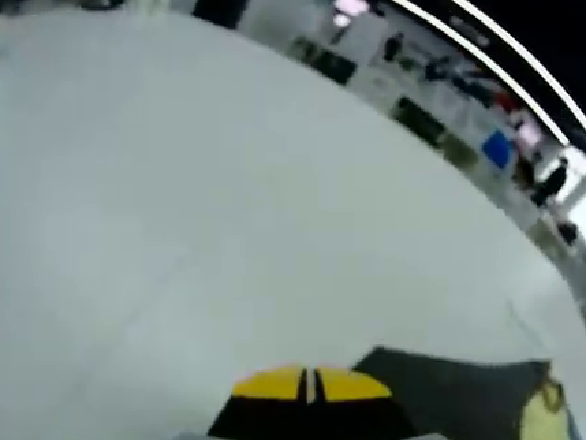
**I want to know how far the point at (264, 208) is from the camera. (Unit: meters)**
0.283 meters

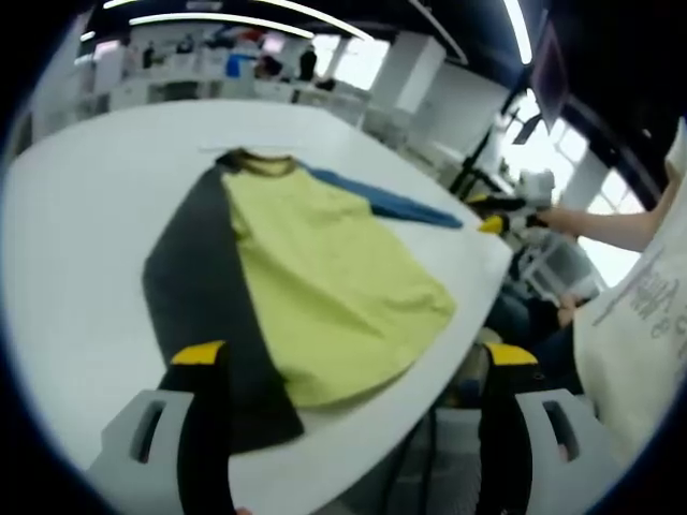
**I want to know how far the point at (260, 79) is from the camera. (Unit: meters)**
1.674 meters

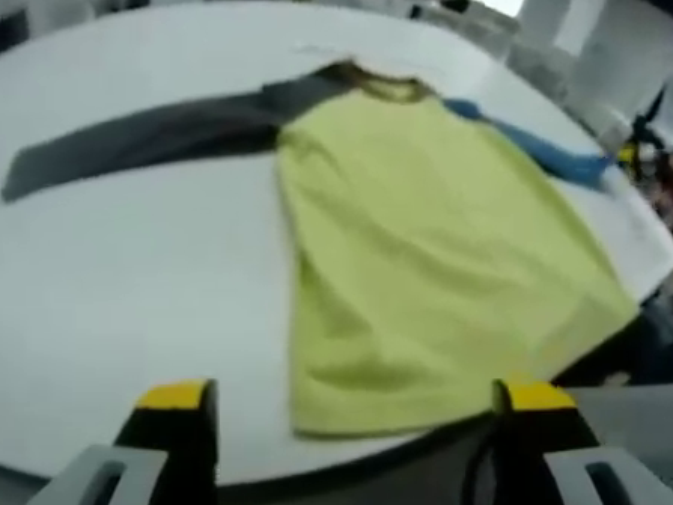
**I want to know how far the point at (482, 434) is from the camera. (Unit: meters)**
0.155 meters

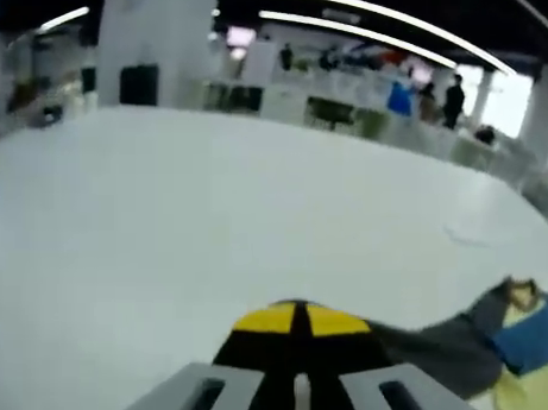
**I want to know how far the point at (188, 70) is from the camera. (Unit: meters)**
2.331 meters

